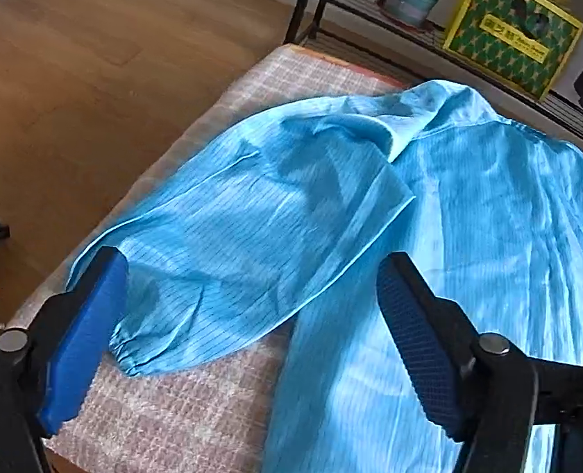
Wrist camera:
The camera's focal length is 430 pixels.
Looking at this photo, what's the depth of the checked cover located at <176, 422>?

About 11.0 inches.

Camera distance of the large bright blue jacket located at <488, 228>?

About 18.9 inches.

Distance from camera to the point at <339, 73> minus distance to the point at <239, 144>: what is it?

About 7.8 inches.

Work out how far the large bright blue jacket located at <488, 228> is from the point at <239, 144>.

About 12.4 inches.

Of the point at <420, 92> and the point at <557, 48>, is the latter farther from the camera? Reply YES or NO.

YES.

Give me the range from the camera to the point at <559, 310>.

About 16.7 inches.

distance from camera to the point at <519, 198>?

About 21.1 inches.

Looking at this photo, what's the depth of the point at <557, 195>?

About 21.8 inches.

